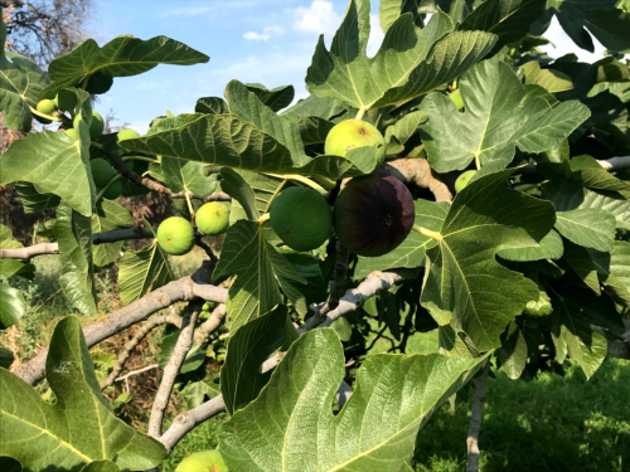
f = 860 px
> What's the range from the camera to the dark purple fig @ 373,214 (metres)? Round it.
0.52 m
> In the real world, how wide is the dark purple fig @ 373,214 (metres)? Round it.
0.05 m
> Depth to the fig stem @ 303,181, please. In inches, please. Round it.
21 in
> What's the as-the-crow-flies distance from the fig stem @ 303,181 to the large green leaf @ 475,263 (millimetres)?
157 mm
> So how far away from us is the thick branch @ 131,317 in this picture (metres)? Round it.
0.68 m
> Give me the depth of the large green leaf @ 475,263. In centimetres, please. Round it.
62 cm
